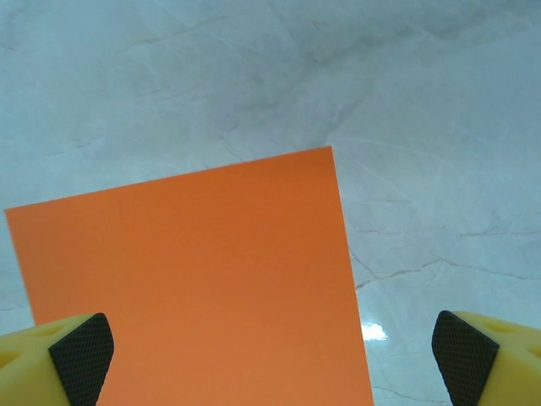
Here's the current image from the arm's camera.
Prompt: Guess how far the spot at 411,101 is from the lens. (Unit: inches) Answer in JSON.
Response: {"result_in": 6.8}

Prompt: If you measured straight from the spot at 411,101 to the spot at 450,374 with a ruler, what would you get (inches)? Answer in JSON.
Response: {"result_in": 5.2}

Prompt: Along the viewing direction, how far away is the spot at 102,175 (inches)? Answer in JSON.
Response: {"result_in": 7.5}

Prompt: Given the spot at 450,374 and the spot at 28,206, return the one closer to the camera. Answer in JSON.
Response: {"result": "spot at 450,374"}

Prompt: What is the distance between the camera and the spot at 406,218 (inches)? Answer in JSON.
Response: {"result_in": 7.0}

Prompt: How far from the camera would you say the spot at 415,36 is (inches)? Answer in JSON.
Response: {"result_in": 6.6}

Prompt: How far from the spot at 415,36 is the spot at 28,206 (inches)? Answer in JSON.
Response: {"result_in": 9.3}

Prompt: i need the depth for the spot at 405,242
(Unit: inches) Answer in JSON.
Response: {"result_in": 7.1}

